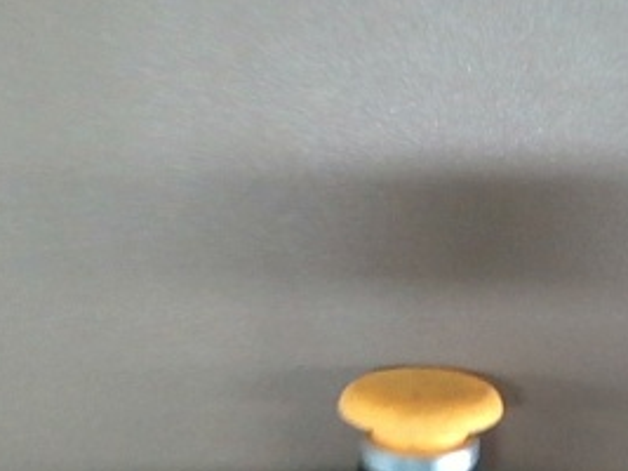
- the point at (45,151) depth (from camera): 9.7 inches.
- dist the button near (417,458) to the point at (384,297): 1.8 inches.
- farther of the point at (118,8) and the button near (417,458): The point at (118,8).
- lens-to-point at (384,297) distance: 9.2 inches.
